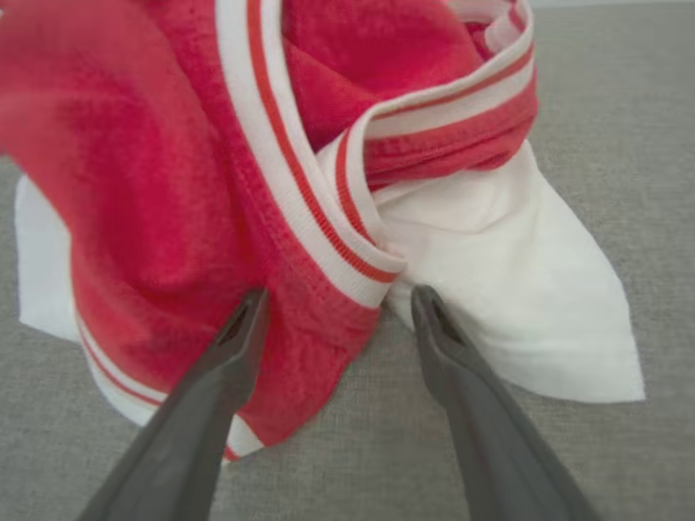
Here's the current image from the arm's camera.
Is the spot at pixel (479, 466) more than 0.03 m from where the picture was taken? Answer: yes
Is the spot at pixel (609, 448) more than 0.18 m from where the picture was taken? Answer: no
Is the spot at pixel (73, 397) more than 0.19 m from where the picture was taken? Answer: no
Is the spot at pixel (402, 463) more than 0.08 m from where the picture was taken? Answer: yes
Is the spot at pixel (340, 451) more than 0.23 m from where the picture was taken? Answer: no
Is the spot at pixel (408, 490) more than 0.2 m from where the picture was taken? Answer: no
